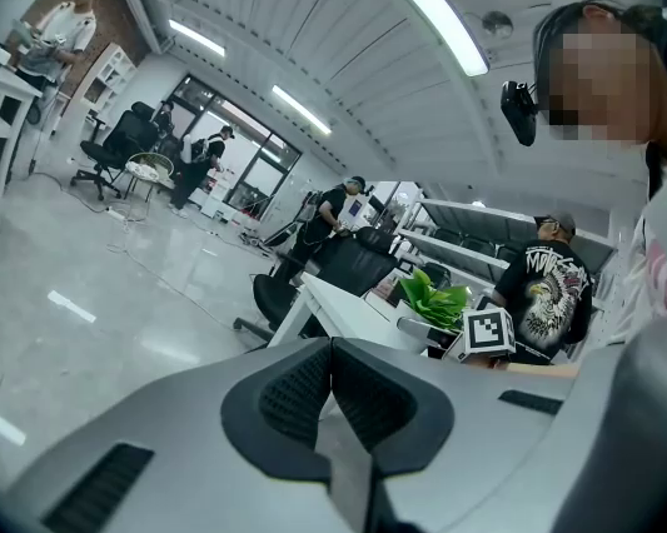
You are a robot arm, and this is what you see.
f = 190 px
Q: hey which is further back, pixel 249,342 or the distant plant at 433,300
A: Probably pixel 249,342.
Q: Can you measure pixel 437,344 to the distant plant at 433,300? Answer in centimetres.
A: 8.7 centimetres
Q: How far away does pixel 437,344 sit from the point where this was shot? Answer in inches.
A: Depth: 12.9 inches.
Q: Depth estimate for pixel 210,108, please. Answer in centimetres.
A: Somewhere near 312.3 centimetres.
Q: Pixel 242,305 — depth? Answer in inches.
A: Its depth is about 68.9 inches.
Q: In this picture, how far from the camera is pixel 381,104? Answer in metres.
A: I'd say 2.156 metres.
